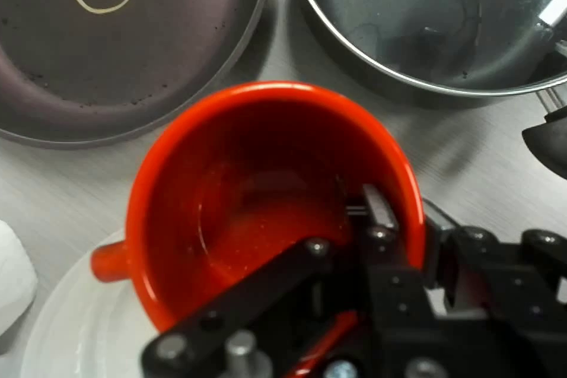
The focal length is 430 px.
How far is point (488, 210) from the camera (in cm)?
36.5
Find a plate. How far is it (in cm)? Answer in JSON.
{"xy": [94, 329], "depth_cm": 36.3}
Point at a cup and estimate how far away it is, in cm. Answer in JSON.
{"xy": [273, 150], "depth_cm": 20.3}
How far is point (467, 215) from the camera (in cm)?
36.6
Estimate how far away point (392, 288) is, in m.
0.10
